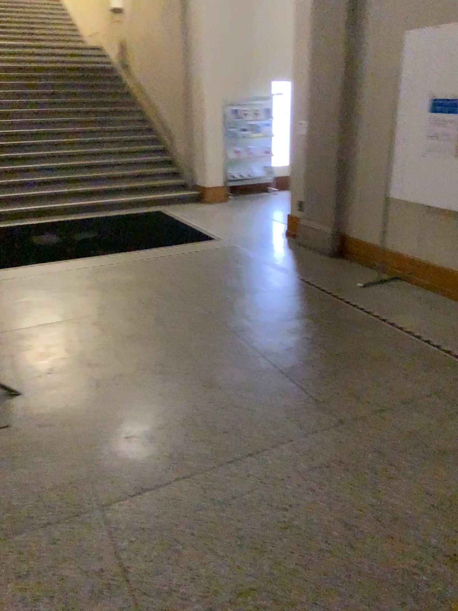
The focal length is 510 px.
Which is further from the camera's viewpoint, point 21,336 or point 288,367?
point 21,336

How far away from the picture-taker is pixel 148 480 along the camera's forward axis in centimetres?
215

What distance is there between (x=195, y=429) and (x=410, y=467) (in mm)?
998

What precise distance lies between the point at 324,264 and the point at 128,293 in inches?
75.7

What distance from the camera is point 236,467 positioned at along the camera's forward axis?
2215mm

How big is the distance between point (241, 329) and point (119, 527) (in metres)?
1.84

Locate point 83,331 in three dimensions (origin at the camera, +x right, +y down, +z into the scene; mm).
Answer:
(-1019, 232, 3561)

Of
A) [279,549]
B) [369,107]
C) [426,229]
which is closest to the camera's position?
[279,549]

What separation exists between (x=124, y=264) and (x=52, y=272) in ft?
2.23

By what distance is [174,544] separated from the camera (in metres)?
1.83

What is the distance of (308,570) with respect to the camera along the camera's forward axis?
1.72 meters

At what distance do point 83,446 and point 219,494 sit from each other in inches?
28.2

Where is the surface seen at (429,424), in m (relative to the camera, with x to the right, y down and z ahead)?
(0.98, 0.62, 2.47)

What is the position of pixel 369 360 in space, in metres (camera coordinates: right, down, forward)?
(0.87, 0.38, 3.09)

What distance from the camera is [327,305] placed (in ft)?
12.9

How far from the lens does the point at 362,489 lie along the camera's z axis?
2070mm

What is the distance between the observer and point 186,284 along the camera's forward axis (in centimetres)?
446

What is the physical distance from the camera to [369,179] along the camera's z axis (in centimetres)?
471

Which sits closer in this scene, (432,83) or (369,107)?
(432,83)

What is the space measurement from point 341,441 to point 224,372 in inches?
34.3

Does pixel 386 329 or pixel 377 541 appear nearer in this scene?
pixel 377 541

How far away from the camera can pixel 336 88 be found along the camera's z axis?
4.77 metres

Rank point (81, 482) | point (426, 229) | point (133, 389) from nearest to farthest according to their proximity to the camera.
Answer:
1. point (81, 482)
2. point (133, 389)
3. point (426, 229)
